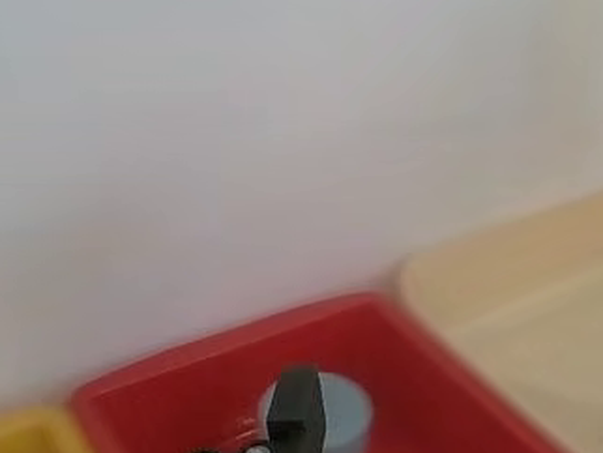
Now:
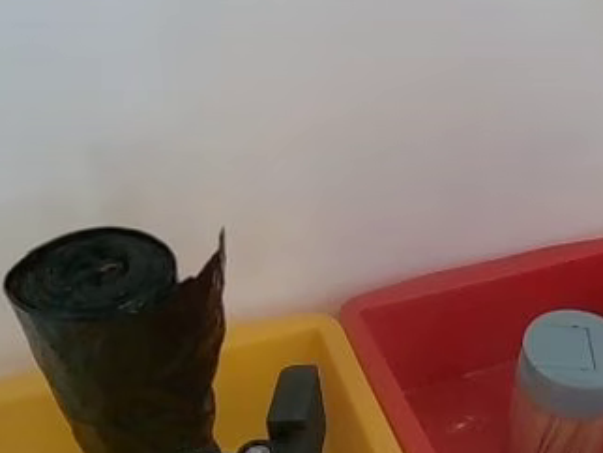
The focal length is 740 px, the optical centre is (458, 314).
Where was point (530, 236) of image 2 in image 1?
[260, 304]
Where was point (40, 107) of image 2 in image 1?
out of view
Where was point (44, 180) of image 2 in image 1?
out of view
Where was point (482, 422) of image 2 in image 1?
out of view
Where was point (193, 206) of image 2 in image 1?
out of view
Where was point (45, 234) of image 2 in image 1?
out of view
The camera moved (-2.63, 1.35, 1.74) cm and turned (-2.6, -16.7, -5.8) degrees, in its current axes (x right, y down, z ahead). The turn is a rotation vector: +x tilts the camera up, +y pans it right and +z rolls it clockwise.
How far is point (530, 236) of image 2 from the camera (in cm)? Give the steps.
Same point in image 1: (260, 304)
Lens distortion: small
With the camera's turn undone = (260, 304) rotated by (2.6, 16.7, 5.8) degrees = (483, 262)
Parallax in x = 483 - 530 = -47 px
Pixels from centre = 483 - 458 = 25 px
Depth = (focal length × move right - pixels from centre × move ahead) / parallax = (740 × (-2.63) - 25 × 1.74) / (-47) = (-1946.2 - 43.5) / (-47) = -1989.7 / (-47) = 42.3 cm
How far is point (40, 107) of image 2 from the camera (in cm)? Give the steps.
Same point in image 1: out of view, so can't triangulate
Depth by eye ≈ 26.6 cm
